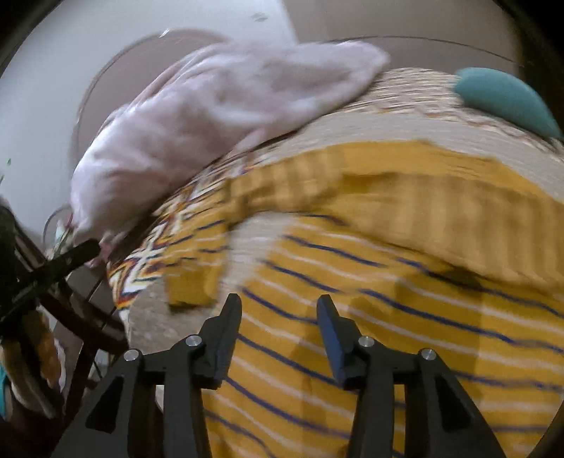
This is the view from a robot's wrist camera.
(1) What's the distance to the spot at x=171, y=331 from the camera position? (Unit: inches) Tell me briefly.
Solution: Relative to the camera, the spot at x=171, y=331 sits at a depth of 7.8 inches.
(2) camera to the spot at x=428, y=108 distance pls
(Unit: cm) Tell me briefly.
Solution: The distance between the lens and the spot at x=428, y=108 is 42.6 centimetres.
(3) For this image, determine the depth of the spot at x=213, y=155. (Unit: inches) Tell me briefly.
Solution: The spot at x=213, y=155 appears at a camera distance of 20.5 inches.
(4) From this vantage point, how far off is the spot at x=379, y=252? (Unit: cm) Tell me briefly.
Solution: From the viewpoint of this photo, the spot at x=379, y=252 is 19.3 centimetres away.
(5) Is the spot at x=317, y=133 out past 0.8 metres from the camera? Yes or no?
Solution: No
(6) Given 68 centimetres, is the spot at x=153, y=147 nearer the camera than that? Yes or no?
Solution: Yes
